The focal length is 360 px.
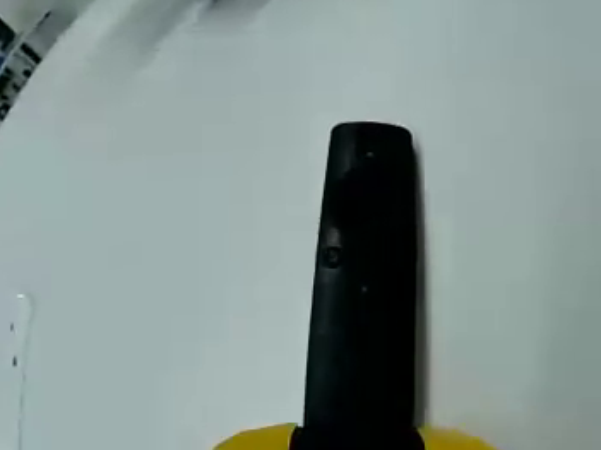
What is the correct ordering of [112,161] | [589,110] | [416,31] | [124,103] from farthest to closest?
[124,103] → [112,161] → [416,31] → [589,110]

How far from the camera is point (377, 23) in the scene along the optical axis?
8.24 inches

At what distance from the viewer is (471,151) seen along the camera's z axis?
0.15 m

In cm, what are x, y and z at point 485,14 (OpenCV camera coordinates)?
(11.1, -13.9, 18.2)

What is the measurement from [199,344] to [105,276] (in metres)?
0.10

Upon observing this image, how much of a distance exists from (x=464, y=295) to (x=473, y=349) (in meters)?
0.02

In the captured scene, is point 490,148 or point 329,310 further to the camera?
point 490,148

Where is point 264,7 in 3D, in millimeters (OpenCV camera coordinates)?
(-38, -185, 270)

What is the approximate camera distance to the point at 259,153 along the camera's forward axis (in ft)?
0.64

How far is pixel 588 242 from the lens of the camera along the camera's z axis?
0.11 metres

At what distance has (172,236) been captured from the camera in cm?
19.8

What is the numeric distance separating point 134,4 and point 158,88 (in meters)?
0.33

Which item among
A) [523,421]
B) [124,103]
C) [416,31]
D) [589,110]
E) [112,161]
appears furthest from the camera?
[124,103]

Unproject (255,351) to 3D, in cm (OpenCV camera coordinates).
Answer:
(-2.1, 5.5, 15.2)

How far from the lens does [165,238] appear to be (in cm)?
20.0

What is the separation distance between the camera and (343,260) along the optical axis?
126 millimetres

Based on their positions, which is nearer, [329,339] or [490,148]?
[329,339]

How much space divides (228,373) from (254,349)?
1.8 centimetres

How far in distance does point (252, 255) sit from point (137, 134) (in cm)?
16.2

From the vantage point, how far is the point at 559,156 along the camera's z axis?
13.1cm

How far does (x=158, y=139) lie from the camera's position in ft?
0.79

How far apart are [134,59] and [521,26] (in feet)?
1.17

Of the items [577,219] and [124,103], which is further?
[124,103]
